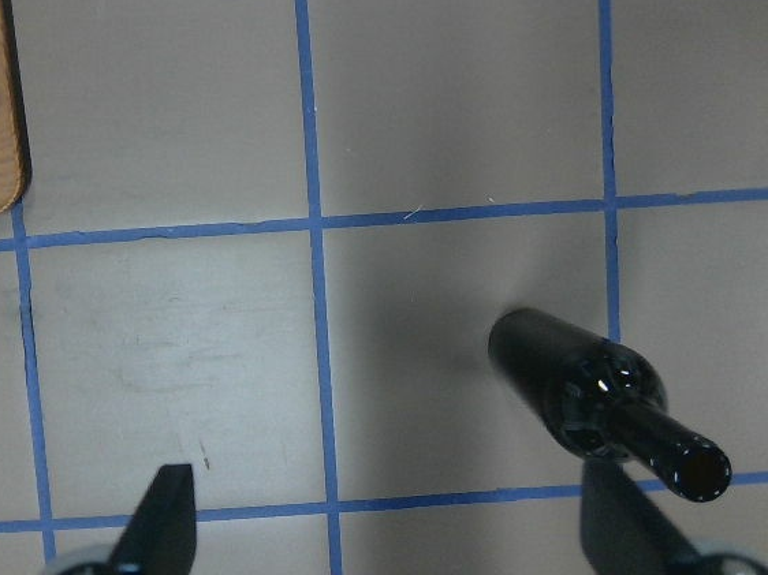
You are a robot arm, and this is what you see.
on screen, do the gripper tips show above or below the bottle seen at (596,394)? below
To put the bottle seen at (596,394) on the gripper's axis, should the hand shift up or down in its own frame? down
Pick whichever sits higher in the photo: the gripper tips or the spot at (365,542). the gripper tips
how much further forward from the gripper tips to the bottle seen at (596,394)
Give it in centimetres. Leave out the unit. 18.6
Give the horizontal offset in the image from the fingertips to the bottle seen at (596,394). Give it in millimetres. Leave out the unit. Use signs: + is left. -133
